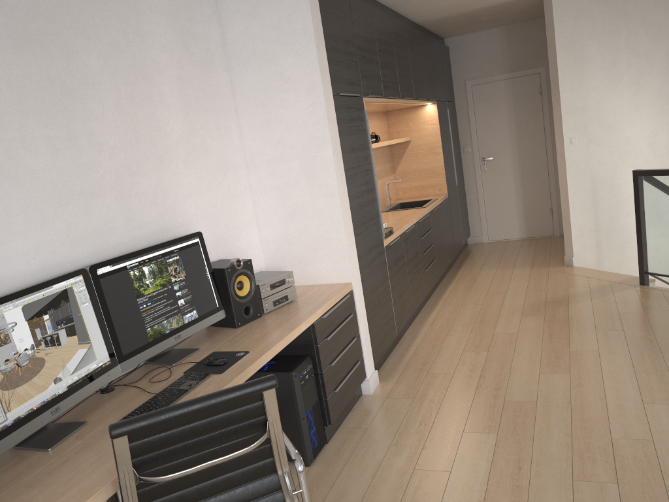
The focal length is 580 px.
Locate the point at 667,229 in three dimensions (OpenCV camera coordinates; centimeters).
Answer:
(272, -17, 473)

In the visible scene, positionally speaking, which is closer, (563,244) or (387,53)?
(387,53)

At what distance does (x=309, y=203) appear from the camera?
11.8ft

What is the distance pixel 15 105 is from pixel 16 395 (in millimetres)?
1068

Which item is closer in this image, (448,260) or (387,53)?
(387,53)

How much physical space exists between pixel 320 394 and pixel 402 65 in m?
3.26

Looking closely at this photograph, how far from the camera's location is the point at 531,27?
7.05 metres

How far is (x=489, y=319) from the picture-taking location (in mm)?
4776

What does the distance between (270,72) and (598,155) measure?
393 cm

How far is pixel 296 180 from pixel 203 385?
1635 millimetres

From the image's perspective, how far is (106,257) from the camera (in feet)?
8.34

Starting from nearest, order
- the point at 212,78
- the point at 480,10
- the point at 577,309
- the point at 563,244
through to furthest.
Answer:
the point at 212,78, the point at 577,309, the point at 480,10, the point at 563,244

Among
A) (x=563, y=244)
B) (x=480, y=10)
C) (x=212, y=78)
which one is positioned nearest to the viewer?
(x=212, y=78)

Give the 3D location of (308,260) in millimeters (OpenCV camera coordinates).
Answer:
(-165, 60, 3697)

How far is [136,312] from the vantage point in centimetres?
250

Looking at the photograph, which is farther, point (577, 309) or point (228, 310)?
point (577, 309)

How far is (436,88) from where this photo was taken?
649 centimetres

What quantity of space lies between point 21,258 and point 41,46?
2.82 feet

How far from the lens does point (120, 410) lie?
2204 millimetres

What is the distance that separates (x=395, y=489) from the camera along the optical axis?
2699 mm

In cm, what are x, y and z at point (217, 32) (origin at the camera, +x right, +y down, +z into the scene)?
(-71, -133, 352)

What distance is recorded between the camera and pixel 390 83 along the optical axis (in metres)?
4.77

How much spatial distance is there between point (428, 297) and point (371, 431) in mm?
2542
